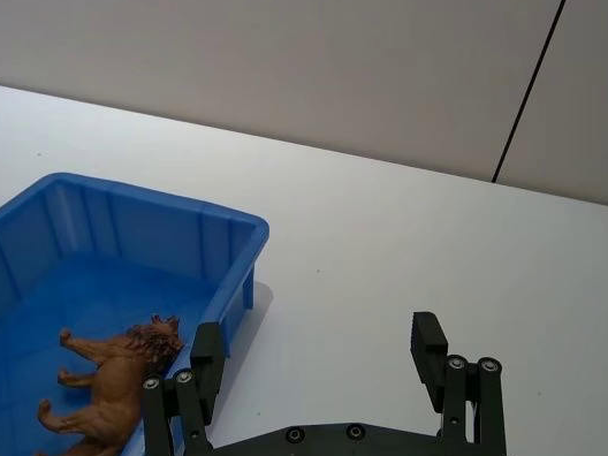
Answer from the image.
Operator: Find the brown lion doll and give the pixel.
Robot: (x=112, y=393)
Operator: Estimate the real-world distance between the spot at (x=21, y=82) and the spot at (x=22, y=21). Measure in centimeters.
Robot: Close to 8.6 centimetres.
